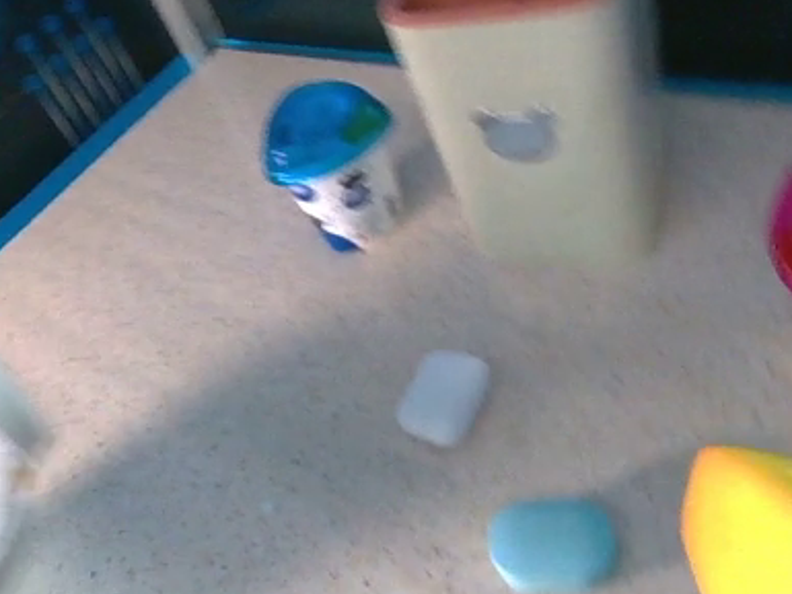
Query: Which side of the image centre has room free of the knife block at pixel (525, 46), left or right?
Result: left
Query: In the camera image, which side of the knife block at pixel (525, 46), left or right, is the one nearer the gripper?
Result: left
